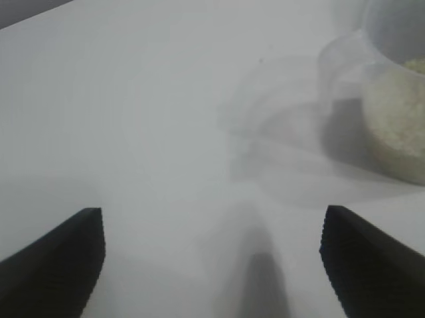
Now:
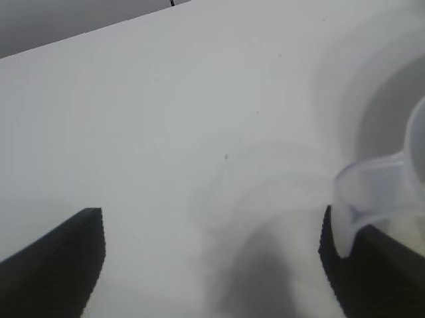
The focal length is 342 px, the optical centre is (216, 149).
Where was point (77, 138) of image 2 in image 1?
[138, 59]
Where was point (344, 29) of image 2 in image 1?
out of view
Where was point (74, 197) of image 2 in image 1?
[143, 100]
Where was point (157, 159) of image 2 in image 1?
[206, 69]
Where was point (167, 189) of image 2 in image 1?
[216, 89]
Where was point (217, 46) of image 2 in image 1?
out of view
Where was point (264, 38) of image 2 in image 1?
out of view
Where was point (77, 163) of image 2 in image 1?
[141, 77]
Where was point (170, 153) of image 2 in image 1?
[217, 63]
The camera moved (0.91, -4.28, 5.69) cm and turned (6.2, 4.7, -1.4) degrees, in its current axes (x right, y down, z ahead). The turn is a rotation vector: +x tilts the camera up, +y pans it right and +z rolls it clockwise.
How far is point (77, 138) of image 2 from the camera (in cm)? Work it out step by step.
In image 1: (138, 59)
Lens distortion: small
With the camera's turn undone = (138, 59) rotated by (-6.2, -4.7, 1.4) degrees = (112, 94)
Shift in y = 94 - 138 = -44 px
Pixels from centre = 94 - 149 = -55 px
Depth = (focal length * move down - pixels from centre * move ahead) / shift = (342 * (-4.28) - (-55) * 5.69) / (-44) = (-1463.76 - (-312.95)) / (-44) = -1150.81 / (-44) = 26.2 cm
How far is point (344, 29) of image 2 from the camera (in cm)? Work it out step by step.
In image 1: out of view, so can't triangulate
Depth by eye ~ 27.3 cm
